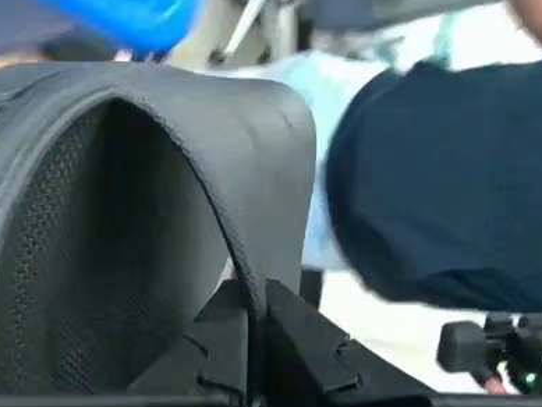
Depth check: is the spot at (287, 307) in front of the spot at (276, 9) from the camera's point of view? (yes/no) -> Yes
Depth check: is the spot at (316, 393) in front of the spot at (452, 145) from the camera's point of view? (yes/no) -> Yes
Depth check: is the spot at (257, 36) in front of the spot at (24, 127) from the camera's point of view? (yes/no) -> No
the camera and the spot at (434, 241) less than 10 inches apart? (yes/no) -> No
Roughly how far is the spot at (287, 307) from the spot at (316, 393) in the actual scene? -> Approx. 1.1 inches
